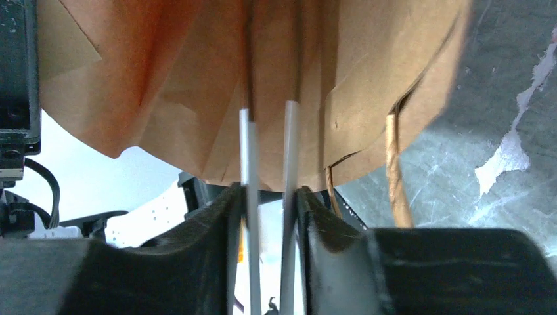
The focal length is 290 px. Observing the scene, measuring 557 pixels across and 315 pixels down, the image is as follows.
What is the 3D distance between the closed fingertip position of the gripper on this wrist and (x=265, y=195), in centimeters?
22.4

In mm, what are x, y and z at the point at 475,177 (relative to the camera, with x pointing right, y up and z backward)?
(105, -12, -155)

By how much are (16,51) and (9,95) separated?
0.076 ft

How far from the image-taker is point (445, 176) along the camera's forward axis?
174 millimetres

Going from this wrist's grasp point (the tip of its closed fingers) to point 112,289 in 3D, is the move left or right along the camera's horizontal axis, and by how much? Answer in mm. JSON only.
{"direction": "left", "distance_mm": 18}

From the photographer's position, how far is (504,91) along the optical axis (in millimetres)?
132

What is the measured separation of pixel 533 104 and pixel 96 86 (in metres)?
0.22

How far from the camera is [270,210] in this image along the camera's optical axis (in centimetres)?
38.3

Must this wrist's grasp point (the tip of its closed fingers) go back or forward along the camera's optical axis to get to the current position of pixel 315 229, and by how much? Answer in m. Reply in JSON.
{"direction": "back", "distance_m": 0.064}

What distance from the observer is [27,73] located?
14.0cm

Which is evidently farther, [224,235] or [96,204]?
[96,204]

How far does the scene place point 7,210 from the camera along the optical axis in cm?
21.2

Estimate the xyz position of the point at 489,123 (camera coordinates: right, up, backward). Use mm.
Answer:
(103, 17, -142)

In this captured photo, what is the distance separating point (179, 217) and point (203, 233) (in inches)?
12.13

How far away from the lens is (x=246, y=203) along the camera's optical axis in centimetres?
14.0

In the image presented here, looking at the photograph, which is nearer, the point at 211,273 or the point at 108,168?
the point at 211,273

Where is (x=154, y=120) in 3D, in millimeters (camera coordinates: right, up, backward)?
(-87, 24, -192)

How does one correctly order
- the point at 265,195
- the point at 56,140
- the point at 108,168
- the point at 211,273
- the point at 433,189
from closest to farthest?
the point at 211,273 < the point at 433,189 < the point at 265,195 < the point at 56,140 < the point at 108,168

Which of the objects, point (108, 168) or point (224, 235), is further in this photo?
point (108, 168)

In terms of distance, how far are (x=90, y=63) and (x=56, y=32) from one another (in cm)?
2.0

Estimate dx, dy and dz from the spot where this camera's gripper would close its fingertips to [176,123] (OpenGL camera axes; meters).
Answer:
(-0.068, 0.041, -0.046)

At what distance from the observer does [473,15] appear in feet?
0.45

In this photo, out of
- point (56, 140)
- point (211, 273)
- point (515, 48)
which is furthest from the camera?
point (56, 140)

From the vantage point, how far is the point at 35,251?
33 mm

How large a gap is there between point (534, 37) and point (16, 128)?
9.65 inches

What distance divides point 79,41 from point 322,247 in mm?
161

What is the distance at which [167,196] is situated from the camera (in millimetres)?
383
